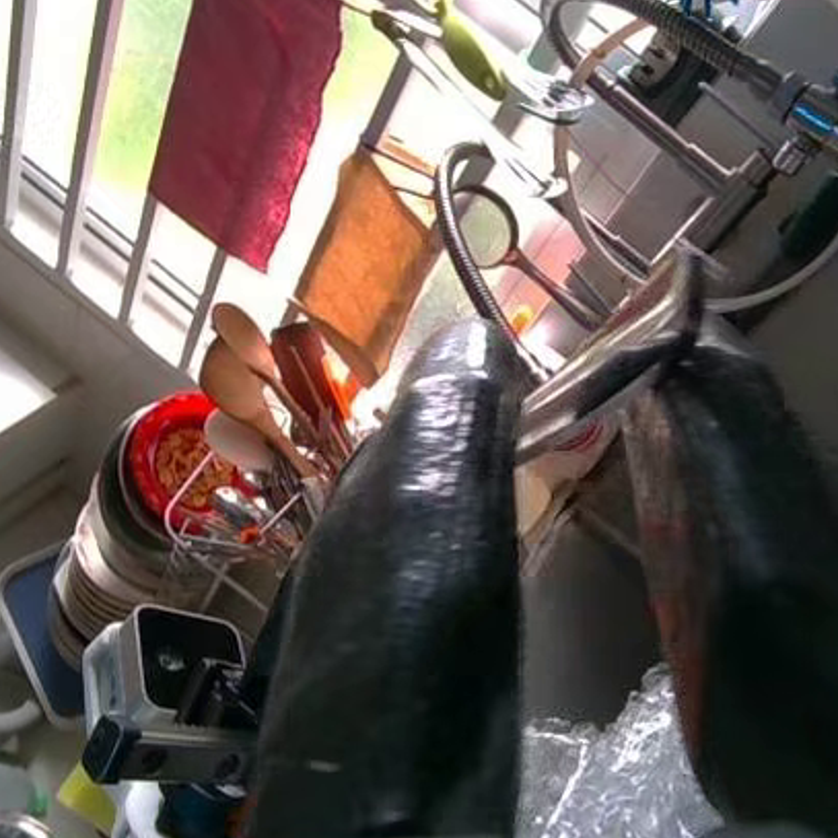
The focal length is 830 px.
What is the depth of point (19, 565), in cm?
102.6
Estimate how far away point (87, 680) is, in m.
0.262
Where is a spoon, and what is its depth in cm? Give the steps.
Position in the image: (229, 383)
Edges: (204, 357), (317, 471)
Apparent size = √((317 - 204)² + (471 - 357)²) = 161 px
Real size ≈ 16.1 cm
Distance = focal length · real size / apparent size = 830 · 16.1 / 161 = 83.0 cm
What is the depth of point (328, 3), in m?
0.719
